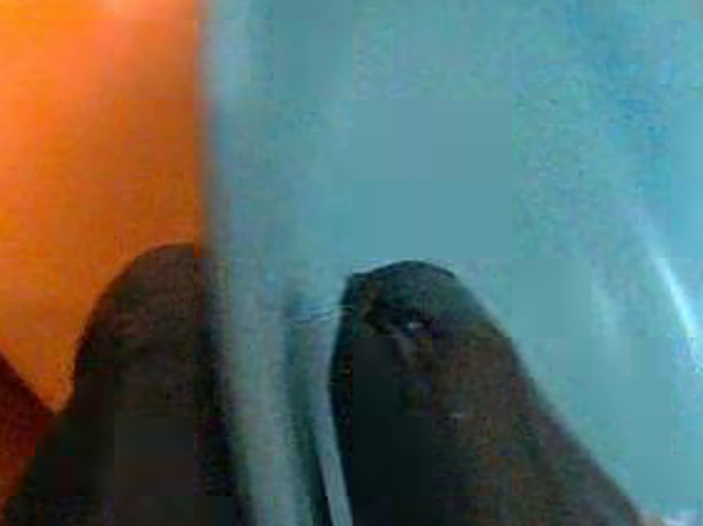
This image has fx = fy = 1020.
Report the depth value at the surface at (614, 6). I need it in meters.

0.201 meters

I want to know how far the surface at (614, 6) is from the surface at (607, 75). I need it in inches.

0.5 inches

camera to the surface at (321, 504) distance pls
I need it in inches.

3.0 inches

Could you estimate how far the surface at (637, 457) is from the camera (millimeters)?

188 millimeters

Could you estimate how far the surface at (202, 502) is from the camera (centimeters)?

6.4 centimeters

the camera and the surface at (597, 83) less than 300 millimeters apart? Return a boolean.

true

